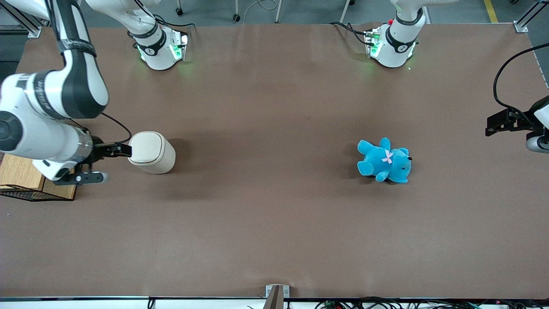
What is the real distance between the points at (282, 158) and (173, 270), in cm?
56.7
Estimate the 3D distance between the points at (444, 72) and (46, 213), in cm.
173.2
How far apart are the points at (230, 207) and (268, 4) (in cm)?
208.6
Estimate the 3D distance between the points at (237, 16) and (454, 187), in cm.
213.5
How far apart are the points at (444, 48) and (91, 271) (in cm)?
172.3
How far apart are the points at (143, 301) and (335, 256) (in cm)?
67.8
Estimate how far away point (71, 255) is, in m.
1.016
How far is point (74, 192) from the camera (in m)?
1.105
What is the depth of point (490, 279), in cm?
95.9
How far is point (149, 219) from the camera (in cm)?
105.7
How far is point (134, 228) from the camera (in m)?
1.048
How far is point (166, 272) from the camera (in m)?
0.991
